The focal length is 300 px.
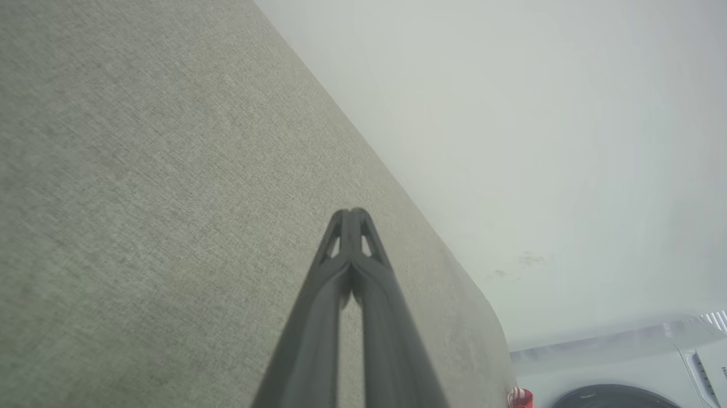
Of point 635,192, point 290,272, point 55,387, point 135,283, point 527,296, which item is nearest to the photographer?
point 55,387

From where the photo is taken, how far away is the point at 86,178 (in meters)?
0.138

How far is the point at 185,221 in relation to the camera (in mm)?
170

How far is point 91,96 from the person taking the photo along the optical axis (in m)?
0.154

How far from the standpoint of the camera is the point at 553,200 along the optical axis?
0.735 meters

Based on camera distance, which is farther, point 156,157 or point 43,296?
point 156,157

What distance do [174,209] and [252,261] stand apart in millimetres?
56

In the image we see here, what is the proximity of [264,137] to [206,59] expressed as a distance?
3.00 inches

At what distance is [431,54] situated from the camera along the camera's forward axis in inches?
21.69

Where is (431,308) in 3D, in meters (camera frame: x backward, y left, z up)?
(-0.372, -0.084, -0.130)

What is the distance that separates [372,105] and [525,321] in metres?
0.967

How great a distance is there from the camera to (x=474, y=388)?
0.381m

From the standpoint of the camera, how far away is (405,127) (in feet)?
2.126

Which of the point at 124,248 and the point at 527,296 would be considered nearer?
the point at 124,248

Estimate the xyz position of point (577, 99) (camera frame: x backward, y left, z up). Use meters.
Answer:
(-0.578, -0.430, 0.211)

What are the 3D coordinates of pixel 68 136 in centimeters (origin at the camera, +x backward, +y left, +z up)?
(-13.9, 14.4, 3.3)

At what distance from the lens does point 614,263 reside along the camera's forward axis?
0.851 metres

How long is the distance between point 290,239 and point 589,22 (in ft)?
2.066

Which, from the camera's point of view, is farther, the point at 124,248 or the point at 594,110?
the point at 594,110

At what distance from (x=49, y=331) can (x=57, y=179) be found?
0.215 feet

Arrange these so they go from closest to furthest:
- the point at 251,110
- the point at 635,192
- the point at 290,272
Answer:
the point at 290,272 → the point at 251,110 → the point at 635,192

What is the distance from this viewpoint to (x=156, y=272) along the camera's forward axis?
0.489 ft

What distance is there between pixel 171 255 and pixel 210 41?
0.637 feet
